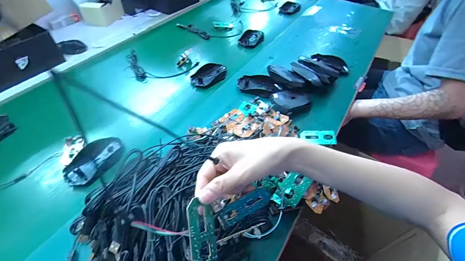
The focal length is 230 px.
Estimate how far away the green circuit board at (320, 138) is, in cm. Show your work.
Edges: (299, 137), (336, 137)
True size ~ 7.7 cm
Size in pixels = 336 - 299 = 37 px
Distance = focal length * true size / size in pixels = 230 * 7.7 / 37 = 47.9 cm
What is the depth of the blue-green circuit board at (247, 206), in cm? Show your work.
Edges: (218, 221), (269, 191)
True size ~ 7.5 cm
Size in pixels = sqrt((269 - 218)**2 + (221 - 191)**2) = 59 px
Distance = focal length * true size / size in pixels = 230 * 7.5 / 59 = 29.2 cm
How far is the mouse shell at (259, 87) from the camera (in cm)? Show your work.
Edges: (238, 79), (282, 90)
True size ~ 11.8 cm
Size in pixels = sqrt((282 - 238)**2 + (90 - 79)**2) = 45 px
Distance = focal length * true size / size in pixels = 230 * 11.8 / 45 = 60.3 cm
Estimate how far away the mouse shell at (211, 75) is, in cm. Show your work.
Edges: (191, 84), (225, 66)
True size ~ 10.5 cm
Size in pixels = sqrt((225 - 191)**2 + (84 - 66)**2) = 38 px
Distance = focal length * true size / size in pixels = 230 * 10.5 / 38 = 63.6 cm
